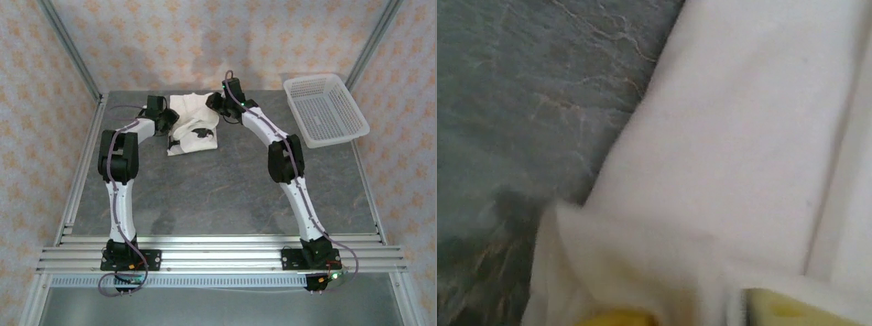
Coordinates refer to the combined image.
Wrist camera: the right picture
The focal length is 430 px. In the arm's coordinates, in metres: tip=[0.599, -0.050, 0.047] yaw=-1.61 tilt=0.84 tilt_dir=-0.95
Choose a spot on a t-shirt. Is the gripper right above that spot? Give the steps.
T-shirt: pixel (786, 108)
Going straight down, the gripper lands at: (632, 287)
Gap right in the picture ≈ 0.052 m
Gap up in the picture ≈ 0.049 m
Picture right, in the arm's axes = (cos(yaw), sin(yaw)) = (cos(-1.61), sin(-1.61)) = (-0.039, -0.999)
Picture up, in the arm's axes = (-sin(yaw), cos(yaw)) = (0.999, -0.039)
Move = gap right × picture right + gap up × picture up = 0.052 × (-0.039, -0.999) + 0.049 × (0.999, -0.039) = (0.047, -0.054) m
Goal = tip + move = (0.599, -0.050) + (0.047, -0.054) = (0.646, -0.104) m
Length of the move = √(0.047² + (-0.054)²) = 0.072 m
Lined up (within 0.02 m)? 0.072 ≥ 0.02, so no
